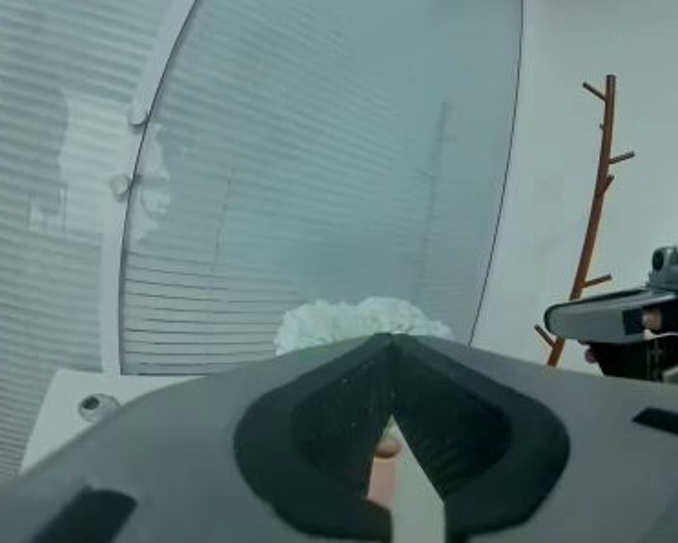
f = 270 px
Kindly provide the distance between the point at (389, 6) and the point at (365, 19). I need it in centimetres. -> 10.0
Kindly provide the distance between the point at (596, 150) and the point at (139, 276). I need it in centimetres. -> 145.0
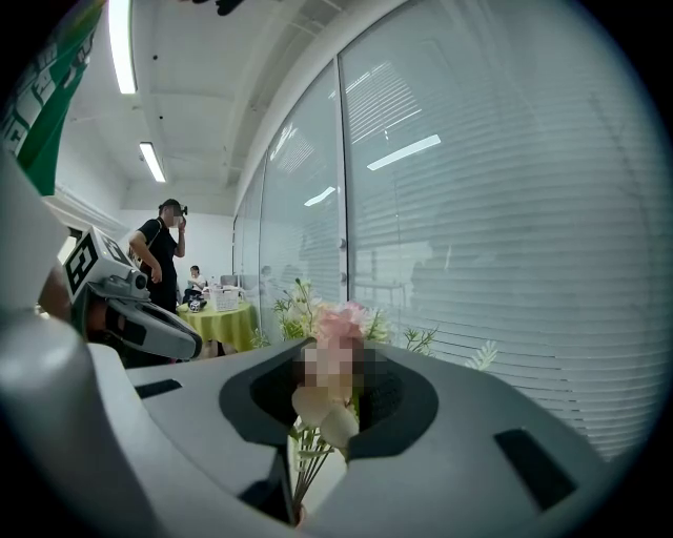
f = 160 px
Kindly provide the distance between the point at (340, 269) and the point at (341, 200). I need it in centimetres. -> 23.1
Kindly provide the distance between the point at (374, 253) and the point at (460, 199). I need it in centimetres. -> 24.4
